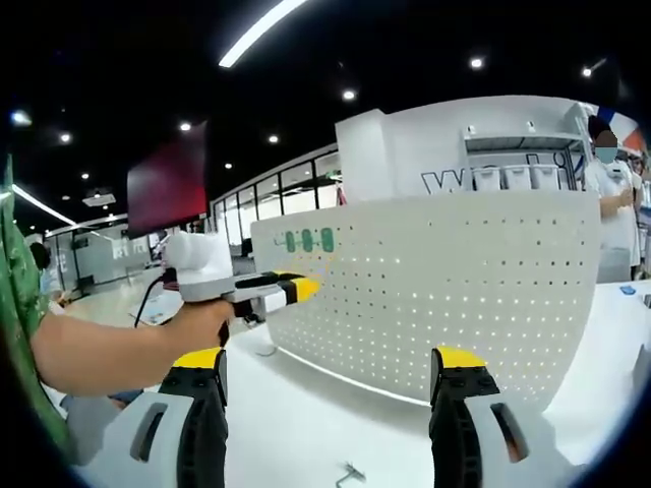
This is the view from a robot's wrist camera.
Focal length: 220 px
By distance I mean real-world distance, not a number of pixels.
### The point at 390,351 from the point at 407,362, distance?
Approx. 38mm

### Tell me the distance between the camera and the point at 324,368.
Approx. 461mm

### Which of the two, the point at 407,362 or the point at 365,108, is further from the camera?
The point at 365,108

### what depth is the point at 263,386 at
Approx. 411mm

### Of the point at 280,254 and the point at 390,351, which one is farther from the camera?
The point at 280,254

